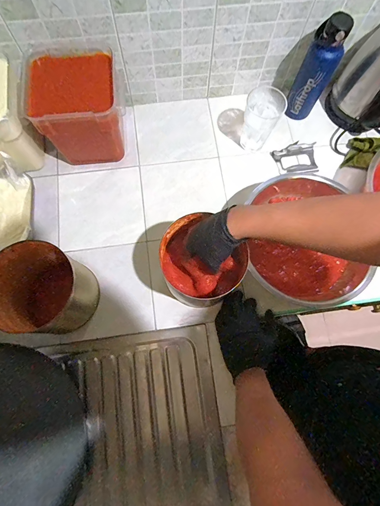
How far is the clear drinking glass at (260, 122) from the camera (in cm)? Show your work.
Endpoints: (276, 88), (239, 145)
Real size ≈ 16.3 cm
Size in pixels = √((276 − 239)² + (145 − 88)²) = 68 px
Focal length ≈ 280 px
Distance from the camera = focal length × real size / size in pixels = 280 × 16.3 / 68 = 67.1 cm
